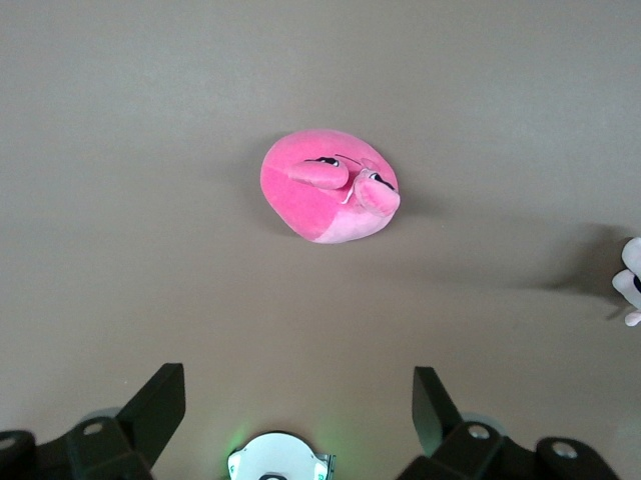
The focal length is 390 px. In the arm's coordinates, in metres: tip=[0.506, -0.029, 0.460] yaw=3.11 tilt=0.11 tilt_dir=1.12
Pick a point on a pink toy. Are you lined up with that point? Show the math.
Pink toy: pixel (328, 184)
Going straight down, the gripper lands at: (329, 232)
Gap right in the picture ≈ 0.006 m
Gap up in the picture ≈ 0.078 m
Picture right, in the arm's axes = (cos(yaw), sin(yaw)) = (cos(3.11), sin(3.11)) = (-1.000, 0.032)
Picture up, in the arm's axes = (-sin(yaw), cos(yaw)) = (-0.032, -1.000)
Move = gap right × picture right + gap up × picture up = 0.006 × (-1.000, 0.032) + 0.078 × (-0.032, -1.000) = (-0.008, -0.078) m
Goal = tip + move = (0.506, -0.029) + (-0.008, -0.078) = (0.498, -0.107) m
Length of the move = √((-0.008)² + (-0.078)²) = 0.078 m
Lined up (within 0.02 m)? 0.078 ≥ 0.02, so no
